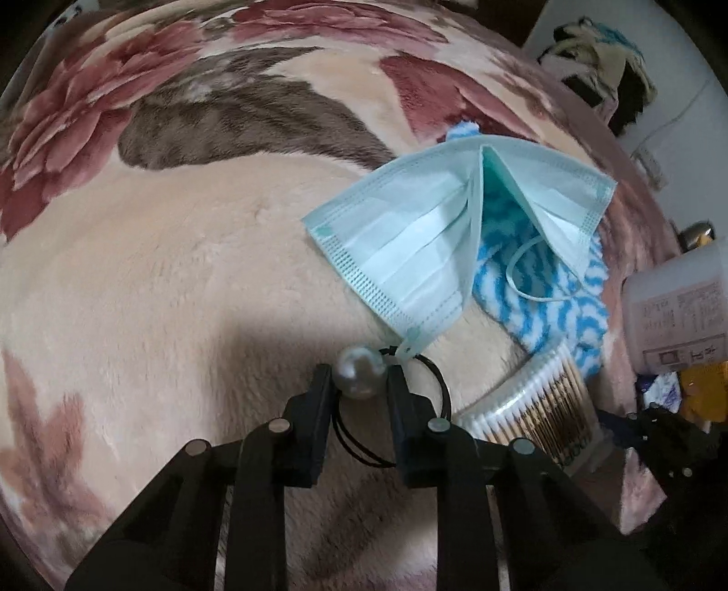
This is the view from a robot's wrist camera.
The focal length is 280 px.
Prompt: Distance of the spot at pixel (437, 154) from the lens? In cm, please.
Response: Roughly 10.8 centimetres from the viewpoint.

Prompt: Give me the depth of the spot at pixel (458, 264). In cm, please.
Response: Approximately 11.5 centimetres.

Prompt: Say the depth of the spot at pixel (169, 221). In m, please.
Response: The spot at pixel (169, 221) sits about 0.119 metres away.

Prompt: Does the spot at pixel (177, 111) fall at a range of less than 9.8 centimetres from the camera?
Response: No

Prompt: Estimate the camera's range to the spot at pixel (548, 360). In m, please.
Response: It's roughly 0.111 metres from the lens.

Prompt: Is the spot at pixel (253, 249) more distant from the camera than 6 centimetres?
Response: Yes

